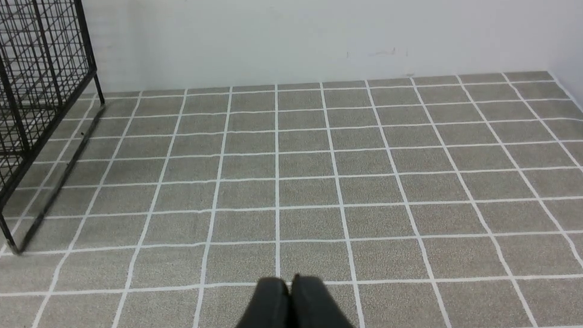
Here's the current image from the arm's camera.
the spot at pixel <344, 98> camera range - 56.0cm
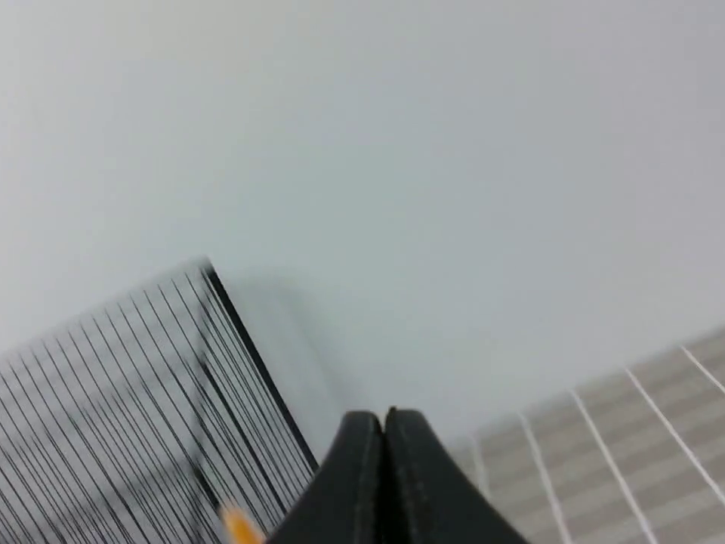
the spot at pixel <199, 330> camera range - 58.0cm
